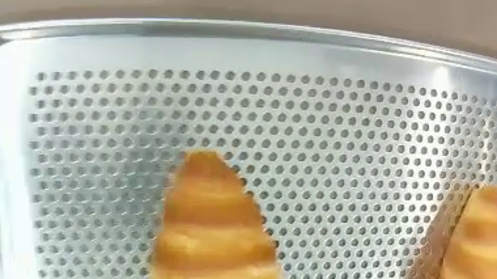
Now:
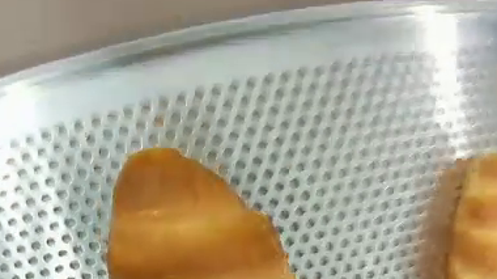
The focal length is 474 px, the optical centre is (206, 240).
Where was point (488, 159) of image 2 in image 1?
[490, 188]
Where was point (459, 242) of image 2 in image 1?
[454, 252]
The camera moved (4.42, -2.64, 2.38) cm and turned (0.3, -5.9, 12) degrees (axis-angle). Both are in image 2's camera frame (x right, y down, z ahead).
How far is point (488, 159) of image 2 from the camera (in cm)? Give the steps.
Same point in image 1: (490, 188)
Lens distortion: too large to triangulate
Estimated depth ≈ 20.5 cm
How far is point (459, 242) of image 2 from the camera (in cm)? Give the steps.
Same point in image 1: (454, 252)
Lens distortion: too large to triangulate
Estimated depth ≈ 21.6 cm
